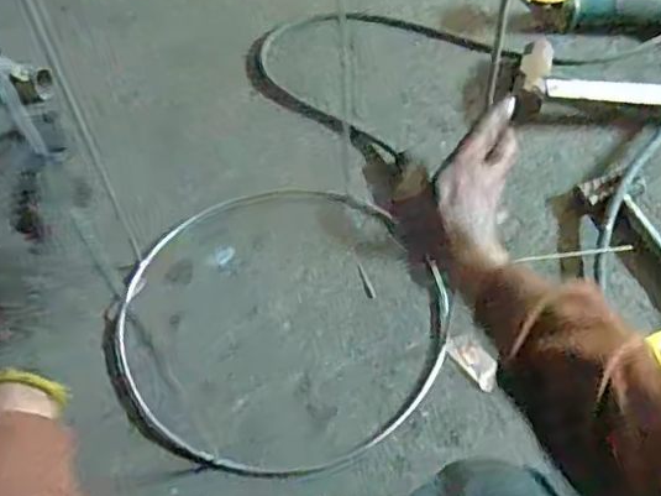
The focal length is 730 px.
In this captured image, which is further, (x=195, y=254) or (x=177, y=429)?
(x=195, y=254)

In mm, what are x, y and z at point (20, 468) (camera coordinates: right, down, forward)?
(-147, 105, 367)

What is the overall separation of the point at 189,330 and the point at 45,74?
53.7cm

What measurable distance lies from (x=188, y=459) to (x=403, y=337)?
0.29 metres

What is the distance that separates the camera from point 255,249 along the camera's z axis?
40.47 inches

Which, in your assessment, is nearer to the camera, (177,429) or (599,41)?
(177,429)

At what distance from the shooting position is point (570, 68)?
1265 millimetres

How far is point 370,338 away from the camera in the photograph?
932 millimetres

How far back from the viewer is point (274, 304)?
97.8 centimetres

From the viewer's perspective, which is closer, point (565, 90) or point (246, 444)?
point (246, 444)

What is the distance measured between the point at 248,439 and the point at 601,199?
58.8cm

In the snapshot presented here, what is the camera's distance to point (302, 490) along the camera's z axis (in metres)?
0.80

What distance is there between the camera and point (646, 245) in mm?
967

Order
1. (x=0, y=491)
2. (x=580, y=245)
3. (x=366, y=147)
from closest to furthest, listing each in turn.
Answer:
(x=0, y=491), (x=580, y=245), (x=366, y=147)

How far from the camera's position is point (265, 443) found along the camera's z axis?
85.3 centimetres

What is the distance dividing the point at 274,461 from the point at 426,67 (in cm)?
72.1

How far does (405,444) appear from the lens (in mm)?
851

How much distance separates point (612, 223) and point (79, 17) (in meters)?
0.95

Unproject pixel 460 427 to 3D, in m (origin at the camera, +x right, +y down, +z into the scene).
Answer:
(0.156, 0.215, 0.862)

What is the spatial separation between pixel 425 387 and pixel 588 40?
2.475 ft

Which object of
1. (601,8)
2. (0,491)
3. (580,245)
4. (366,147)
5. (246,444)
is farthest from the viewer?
(601,8)

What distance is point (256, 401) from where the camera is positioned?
89.0cm

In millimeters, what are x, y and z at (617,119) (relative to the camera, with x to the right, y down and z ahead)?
(462, -208, 1126)
